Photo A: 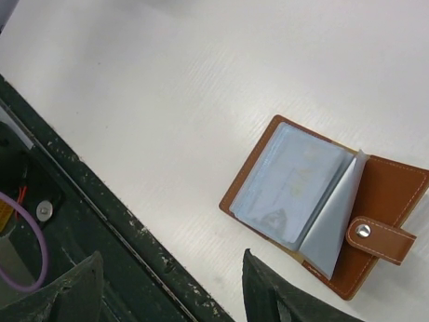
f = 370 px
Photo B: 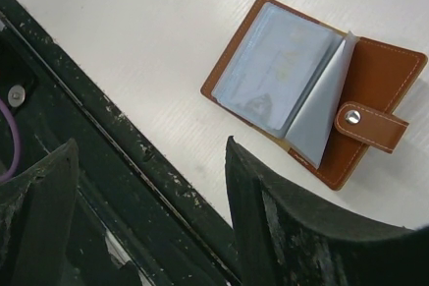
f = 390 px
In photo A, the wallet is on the right.
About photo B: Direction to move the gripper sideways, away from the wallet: left.
